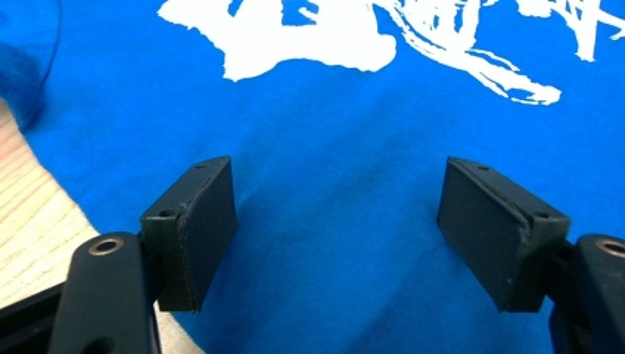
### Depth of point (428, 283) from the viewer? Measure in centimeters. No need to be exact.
10 cm

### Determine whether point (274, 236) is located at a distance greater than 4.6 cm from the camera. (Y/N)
Y

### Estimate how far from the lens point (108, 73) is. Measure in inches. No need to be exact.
5 in

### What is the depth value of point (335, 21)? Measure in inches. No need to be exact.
6 in

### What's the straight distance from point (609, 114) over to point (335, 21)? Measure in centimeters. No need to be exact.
12 cm

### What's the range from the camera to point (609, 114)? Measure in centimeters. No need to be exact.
13 cm

